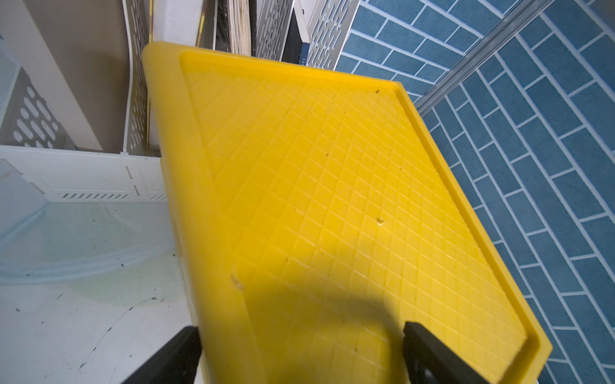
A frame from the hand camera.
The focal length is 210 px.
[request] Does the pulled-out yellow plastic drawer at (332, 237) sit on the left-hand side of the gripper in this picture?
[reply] no
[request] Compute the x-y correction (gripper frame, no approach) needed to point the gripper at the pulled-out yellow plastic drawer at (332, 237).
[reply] It's 14 mm right and 32 mm up.
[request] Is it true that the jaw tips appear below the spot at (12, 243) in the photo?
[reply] Yes.
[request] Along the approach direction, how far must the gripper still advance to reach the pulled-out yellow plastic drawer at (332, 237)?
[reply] Estimated 19 mm.
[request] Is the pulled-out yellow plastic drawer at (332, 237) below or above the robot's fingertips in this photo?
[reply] The pulled-out yellow plastic drawer at (332, 237) appears above the robot's fingertips in the photo.
